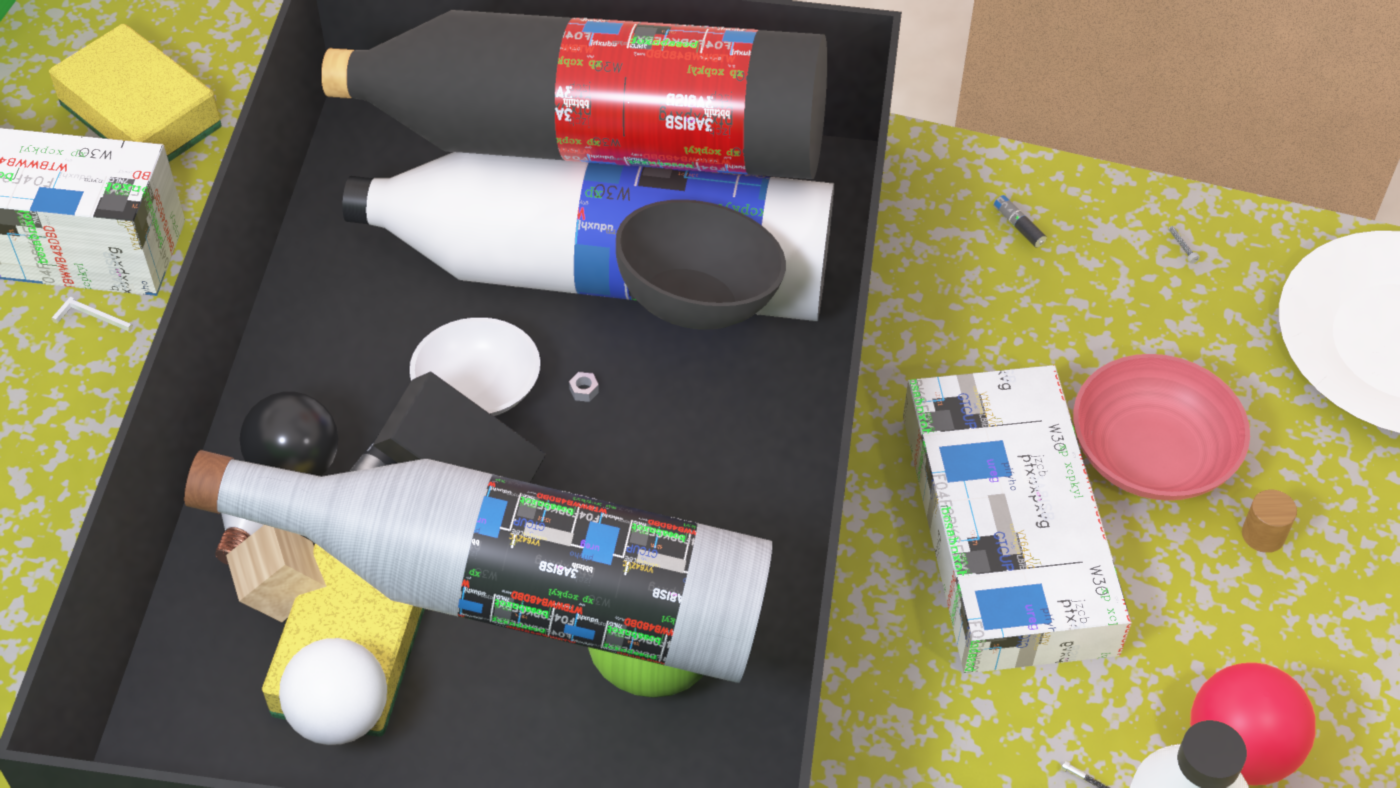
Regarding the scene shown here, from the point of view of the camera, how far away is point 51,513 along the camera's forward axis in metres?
1.245

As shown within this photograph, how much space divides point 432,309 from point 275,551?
23.9 cm

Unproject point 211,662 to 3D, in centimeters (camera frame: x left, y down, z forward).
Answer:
(28.0, 15.4, 118.1)

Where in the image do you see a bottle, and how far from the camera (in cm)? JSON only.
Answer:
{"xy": [599, 91], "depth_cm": 123.5}

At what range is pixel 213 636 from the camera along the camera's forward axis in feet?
3.910

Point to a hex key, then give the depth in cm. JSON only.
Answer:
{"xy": [91, 312], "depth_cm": 133.3}

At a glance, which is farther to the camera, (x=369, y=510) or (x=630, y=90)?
(x=630, y=90)

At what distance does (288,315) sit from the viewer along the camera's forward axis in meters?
1.335

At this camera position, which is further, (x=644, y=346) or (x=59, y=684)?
(x=644, y=346)

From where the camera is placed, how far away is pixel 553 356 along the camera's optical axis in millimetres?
1317

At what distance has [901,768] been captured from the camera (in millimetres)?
1149

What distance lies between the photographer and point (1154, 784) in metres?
0.994

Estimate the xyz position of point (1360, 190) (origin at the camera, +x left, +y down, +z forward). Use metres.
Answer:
(-0.752, -0.232, 2.347)

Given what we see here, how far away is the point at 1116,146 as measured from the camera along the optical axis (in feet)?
7.894

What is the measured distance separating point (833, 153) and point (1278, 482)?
1.242 ft

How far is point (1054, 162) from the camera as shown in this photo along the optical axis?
56.15 inches

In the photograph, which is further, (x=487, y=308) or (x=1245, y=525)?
(x=487, y=308)

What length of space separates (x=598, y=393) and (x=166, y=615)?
0.970 ft

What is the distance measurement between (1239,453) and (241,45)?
2.485 feet
